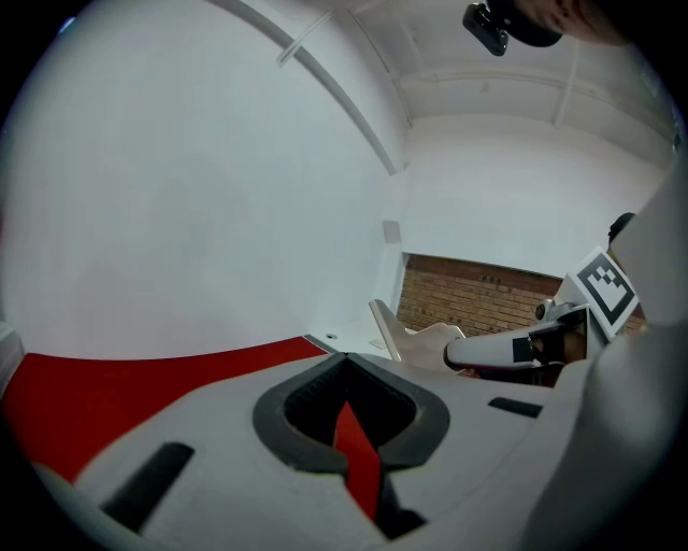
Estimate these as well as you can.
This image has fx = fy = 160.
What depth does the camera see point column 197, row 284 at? around 42 centimeters
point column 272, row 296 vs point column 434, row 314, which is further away point column 434, row 314
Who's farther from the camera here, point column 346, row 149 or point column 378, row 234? point column 378, row 234
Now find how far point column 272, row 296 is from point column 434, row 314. around 142 centimeters
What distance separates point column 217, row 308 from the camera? around 48 centimeters
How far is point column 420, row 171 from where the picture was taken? around 140 centimeters
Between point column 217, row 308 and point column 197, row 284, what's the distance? around 11 centimeters
